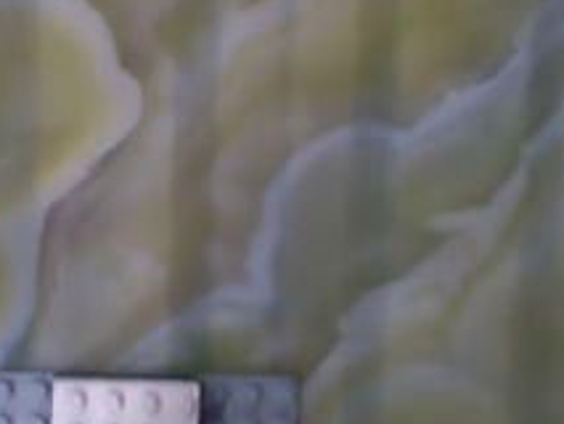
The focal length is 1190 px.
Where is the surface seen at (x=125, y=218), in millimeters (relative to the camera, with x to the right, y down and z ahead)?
(-34, 2, 261)

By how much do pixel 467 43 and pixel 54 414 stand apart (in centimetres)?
12.2

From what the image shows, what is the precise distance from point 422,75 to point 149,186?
2.56 inches

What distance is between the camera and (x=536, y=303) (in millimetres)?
284

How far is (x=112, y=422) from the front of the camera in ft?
0.853

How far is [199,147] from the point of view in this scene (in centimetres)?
26.1

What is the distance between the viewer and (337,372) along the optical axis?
0.911 feet

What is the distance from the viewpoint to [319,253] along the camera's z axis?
27.1cm

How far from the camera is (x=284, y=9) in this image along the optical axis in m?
0.259

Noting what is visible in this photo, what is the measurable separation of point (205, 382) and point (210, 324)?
0.043ft

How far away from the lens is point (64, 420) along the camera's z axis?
25.8 cm

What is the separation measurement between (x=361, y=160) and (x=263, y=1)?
0.042 meters

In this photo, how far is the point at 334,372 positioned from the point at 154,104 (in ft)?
0.243

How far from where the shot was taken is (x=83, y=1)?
0.250 m

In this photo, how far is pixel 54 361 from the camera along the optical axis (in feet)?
0.865

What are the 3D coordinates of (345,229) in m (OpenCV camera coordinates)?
(0.014, 0.004, 0.271)

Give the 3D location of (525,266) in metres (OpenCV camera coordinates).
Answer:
(0.055, 0.012, 0.282)

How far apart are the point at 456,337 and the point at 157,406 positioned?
0.071 m
